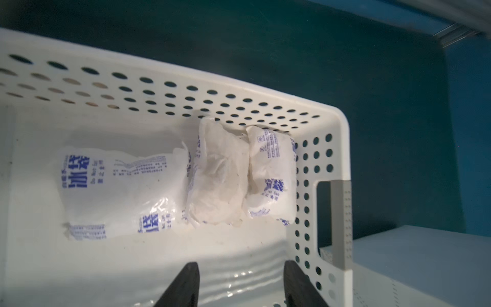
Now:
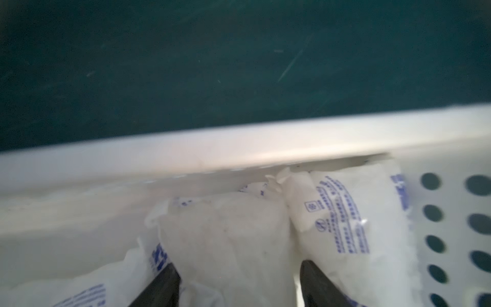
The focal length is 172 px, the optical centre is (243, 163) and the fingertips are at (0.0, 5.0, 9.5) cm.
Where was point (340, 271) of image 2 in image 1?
[268, 166]
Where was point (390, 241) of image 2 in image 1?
[289, 155]
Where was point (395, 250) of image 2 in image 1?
[290, 159]
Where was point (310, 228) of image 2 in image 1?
[257, 152]
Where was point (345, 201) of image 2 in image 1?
[273, 136]
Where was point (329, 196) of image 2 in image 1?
[268, 133]
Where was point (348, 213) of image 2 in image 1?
[274, 141]
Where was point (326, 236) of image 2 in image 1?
[264, 152]
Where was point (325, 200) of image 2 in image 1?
[266, 135]
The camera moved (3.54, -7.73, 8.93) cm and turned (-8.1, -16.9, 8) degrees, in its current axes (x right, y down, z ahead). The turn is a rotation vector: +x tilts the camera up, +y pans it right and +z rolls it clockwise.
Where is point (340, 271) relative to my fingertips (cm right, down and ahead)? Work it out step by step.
Same point in image 1: (268, 166)
Lens distortion: small
Without the rotation = (268, 166) rotated by (8.1, 16.9, -8) degrees = (323, 133)
Disparity in y = 133 − 271 = -138 px
Pixels from centre = 133 − 163 = -30 px
Depth = (focal length × move down − pixels from centre × move ahead) / disparity = (172 × (-7.73) − (-30) × 8.93) / (-138) = (-1329.56 − (-267.9)) / (-138) = -1061.66 / (-138) = 7.7 cm
Right of the camera ≈ 4.4 cm
Down from the camera ≈ 4.5 cm
From the fingertips = (right, down, depth) − fingertips = (4.4, 4.5, 7.7) − (0.0, 5.0, 9.5) = (4.4, -0.5, -1.8) cm
Between the fingers? maybe
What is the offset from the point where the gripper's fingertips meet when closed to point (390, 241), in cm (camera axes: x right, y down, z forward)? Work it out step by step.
Same point in image 1: (289, 155)
Lens distortion: small
Without the rotation = (289, 155) rotated by (8.1, 16.9, -8) degrees = (348, 116)
Disparity in y = 116 − 241 = -125 px
Pixels from centre = 116 − 163 = -47 px
Depth = (focal length × move down − pixels from centre × move ahead) / disparity = (172 × (-7.73) − (-47) × 8.93) / (-125) = (-1329.56 − (-419.71)) / (-125) = -909.85 / (-125) = 7.3 cm
Right of the camera ≈ 6.3 cm
Down from the camera ≈ 3.1 cm
From the fingertips = (right, down, depth) − fingertips = (6.3, 3.1, 7.3) − (0.0, 5.0, 9.5) = (6.3, -1.9, -2.2) cm
Between the fingers? no
